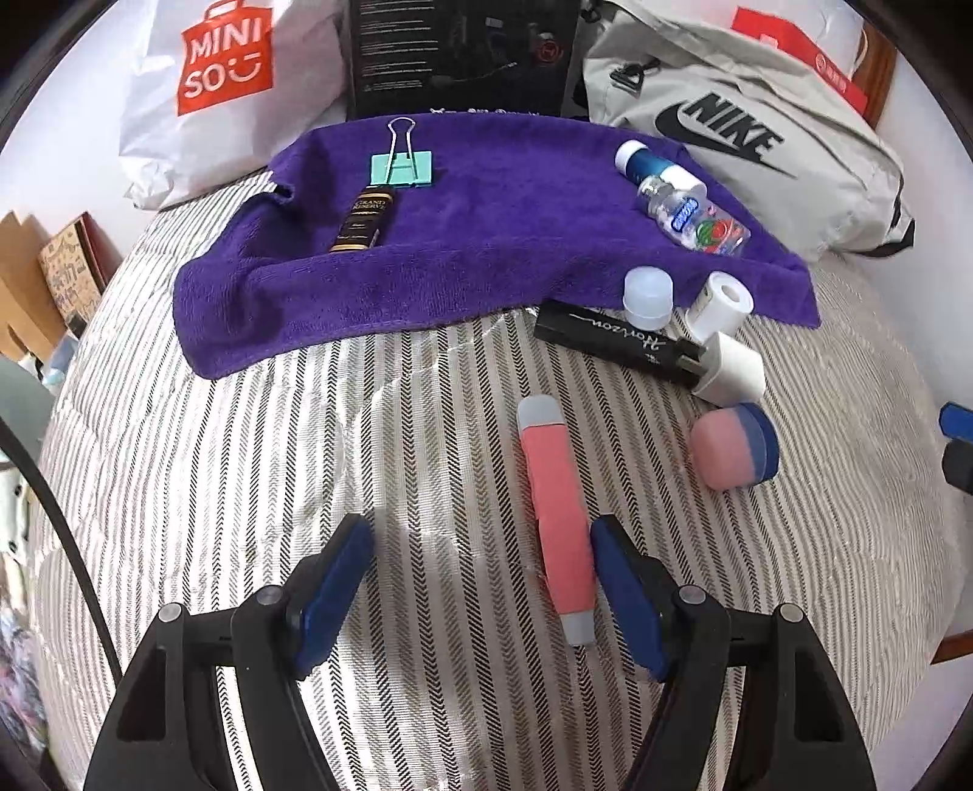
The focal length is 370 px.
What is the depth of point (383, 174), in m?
0.21
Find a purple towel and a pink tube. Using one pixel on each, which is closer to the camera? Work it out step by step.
Purple towel: at (525, 215), depth: about 20.2 cm
Pink tube: at (559, 509), depth: about 11.6 cm
Comparison: 11.6 < 20.2
Closer: pink tube
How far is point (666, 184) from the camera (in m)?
0.20
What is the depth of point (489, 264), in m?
0.14
